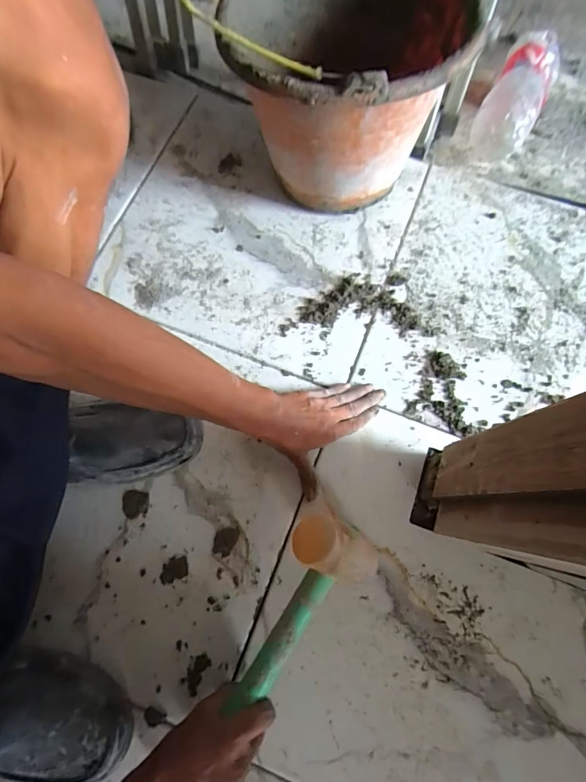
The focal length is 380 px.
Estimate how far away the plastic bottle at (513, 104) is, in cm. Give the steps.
Edge pixels: (549, 30), (481, 162)
Actual size ≈ 25.0 cm
Size in pixels = √((549 − 481)² + (162 − 30)²) = 148 px
Depth = focal length × actual size / size in pixels = 380 × 25.0 / 148 = 64.2 cm
